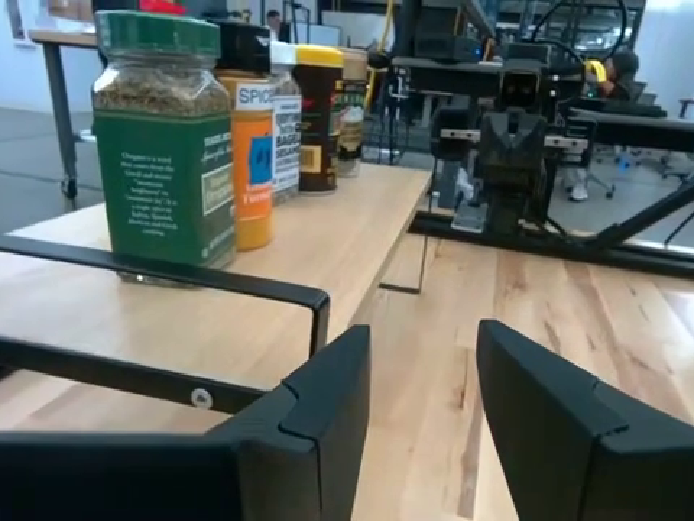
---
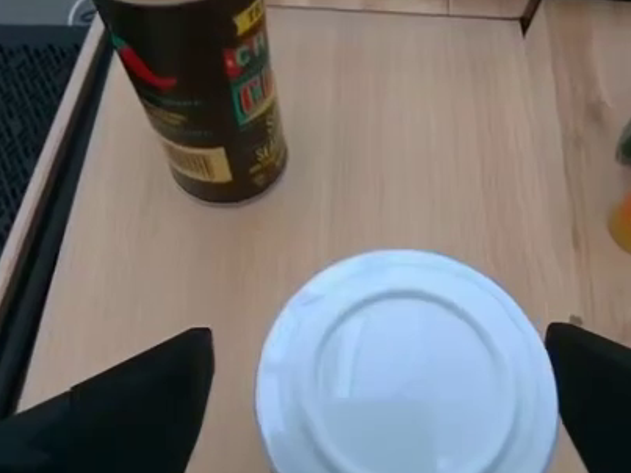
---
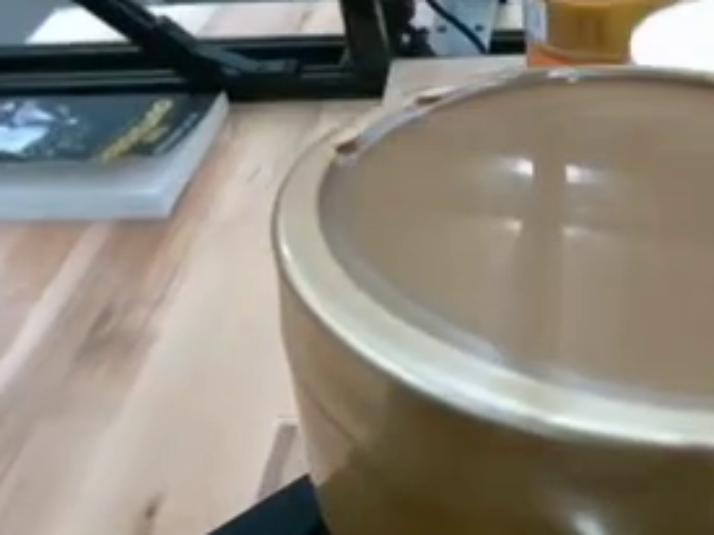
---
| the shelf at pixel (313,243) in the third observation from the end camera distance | 27.8 cm |
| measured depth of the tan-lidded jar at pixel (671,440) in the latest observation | 4.7 cm |
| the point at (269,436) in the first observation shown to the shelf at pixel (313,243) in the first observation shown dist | 22.1 cm |
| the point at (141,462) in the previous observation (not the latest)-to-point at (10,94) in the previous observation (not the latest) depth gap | 53.0 cm |
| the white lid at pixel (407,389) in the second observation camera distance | 7.2 cm |
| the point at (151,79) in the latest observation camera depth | 74.0 cm |
